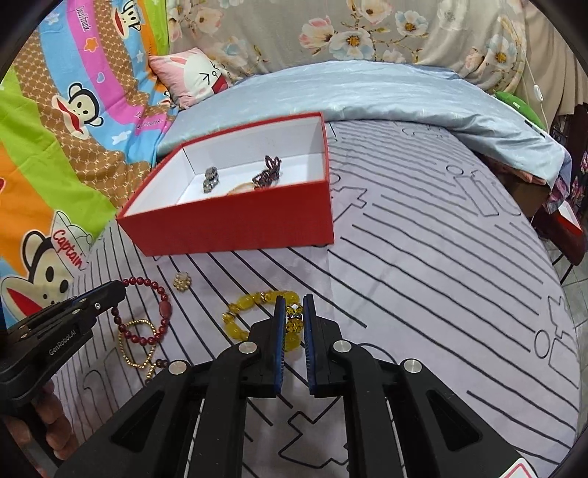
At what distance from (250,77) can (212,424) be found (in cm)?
129.6

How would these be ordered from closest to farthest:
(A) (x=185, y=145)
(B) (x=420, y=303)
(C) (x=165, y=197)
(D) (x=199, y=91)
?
1. (B) (x=420, y=303)
2. (C) (x=165, y=197)
3. (A) (x=185, y=145)
4. (D) (x=199, y=91)

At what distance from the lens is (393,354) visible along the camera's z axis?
0.13 metres

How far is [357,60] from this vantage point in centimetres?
82.3

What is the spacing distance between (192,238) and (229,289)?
0.212 ft

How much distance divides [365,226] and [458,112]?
416mm

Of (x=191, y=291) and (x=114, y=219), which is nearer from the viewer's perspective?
(x=191, y=291)

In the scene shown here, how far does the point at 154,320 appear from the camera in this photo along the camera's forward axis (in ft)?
0.59

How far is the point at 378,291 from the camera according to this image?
0.16 metres

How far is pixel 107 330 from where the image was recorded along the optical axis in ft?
0.58

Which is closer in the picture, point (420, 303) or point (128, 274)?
point (420, 303)

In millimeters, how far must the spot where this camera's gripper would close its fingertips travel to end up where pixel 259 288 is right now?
65

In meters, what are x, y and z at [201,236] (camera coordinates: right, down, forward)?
(-0.088, -0.010, 0.203)

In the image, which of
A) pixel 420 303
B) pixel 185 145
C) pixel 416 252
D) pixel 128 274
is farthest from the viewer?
pixel 185 145

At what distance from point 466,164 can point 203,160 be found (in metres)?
0.41

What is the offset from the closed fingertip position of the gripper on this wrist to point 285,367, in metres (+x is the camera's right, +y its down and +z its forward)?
(-0.008, 0.044, 0.010)

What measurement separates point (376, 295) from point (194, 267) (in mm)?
172

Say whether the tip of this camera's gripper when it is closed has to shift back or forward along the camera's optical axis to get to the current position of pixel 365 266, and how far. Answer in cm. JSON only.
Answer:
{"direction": "forward", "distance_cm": 5.1}

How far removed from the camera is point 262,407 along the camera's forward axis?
0.399 feet

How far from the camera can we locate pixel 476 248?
161 millimetres

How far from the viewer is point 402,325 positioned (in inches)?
5.54

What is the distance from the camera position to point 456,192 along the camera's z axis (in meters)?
0.21

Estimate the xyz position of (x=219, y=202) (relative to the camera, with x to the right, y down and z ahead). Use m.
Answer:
(-0.059, -0.035, 0.168)

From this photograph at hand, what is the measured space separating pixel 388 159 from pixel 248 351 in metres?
0.29

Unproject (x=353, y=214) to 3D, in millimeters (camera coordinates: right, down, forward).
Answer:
(58, -33, 220)

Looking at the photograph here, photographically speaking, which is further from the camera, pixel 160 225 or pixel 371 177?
pixel 371 177

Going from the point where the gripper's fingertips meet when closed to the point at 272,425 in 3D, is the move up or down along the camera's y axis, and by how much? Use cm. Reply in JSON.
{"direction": "down", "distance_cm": 7.7}
